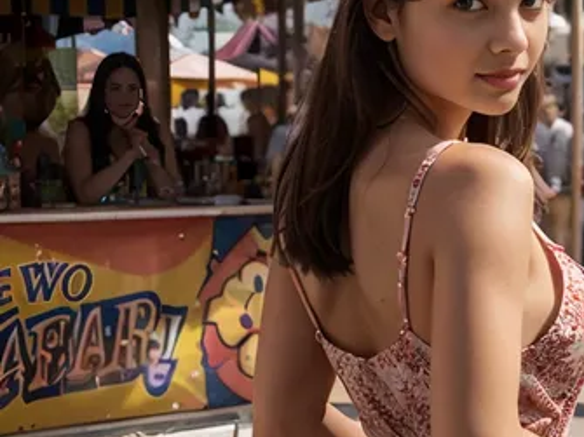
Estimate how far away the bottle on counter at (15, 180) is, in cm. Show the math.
Edges: (16, 141), (16, 210)
Physical span ≈ 29.1 cm
Apparent span = 210 - 141 = 69 px
Focal length ≈ 1500 px
Depth = focal length × physical span / apparent span = 1500 × 29.1 / 69 = 632.6 cm
